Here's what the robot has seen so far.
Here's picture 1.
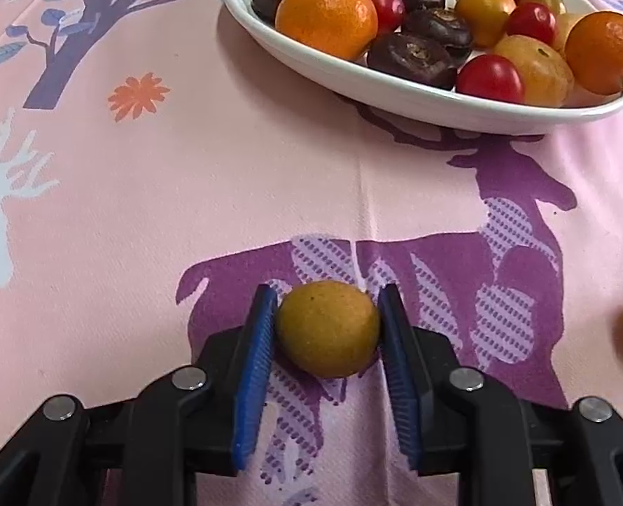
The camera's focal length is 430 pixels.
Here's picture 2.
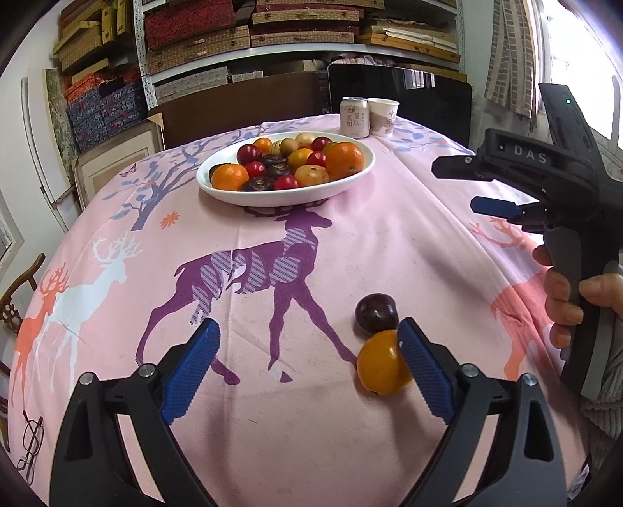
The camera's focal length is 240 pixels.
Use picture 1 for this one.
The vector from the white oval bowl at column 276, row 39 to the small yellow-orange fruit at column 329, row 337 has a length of 4.7 in.
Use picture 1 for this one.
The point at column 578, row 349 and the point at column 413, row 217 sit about 3.2 in from each other.
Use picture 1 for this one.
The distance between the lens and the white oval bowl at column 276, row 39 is 6.2 in.
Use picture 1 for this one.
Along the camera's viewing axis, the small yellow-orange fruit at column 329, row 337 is 4.3 in out.
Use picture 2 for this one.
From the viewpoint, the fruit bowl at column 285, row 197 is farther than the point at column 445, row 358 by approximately 6.4 in.
